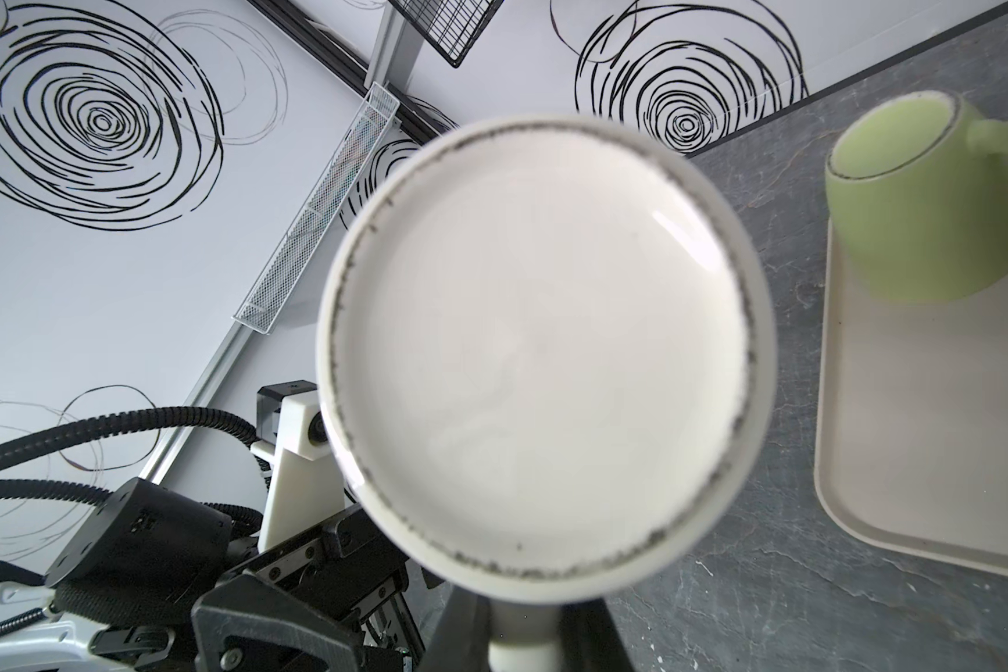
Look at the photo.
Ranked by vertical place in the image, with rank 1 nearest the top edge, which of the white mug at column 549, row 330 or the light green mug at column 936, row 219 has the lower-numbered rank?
the light green mug
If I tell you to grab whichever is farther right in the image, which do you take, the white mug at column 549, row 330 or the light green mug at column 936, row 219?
the light green mug
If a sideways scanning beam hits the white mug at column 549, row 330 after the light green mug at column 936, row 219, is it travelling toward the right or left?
left
